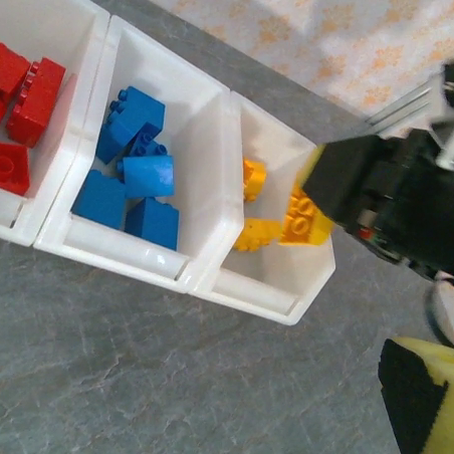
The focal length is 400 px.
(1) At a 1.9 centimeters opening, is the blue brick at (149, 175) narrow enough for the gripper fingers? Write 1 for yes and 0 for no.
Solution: 0
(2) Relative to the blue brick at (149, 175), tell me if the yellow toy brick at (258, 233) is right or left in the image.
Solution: Right
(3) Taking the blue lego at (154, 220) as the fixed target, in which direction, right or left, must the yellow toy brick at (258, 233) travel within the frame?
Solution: Left
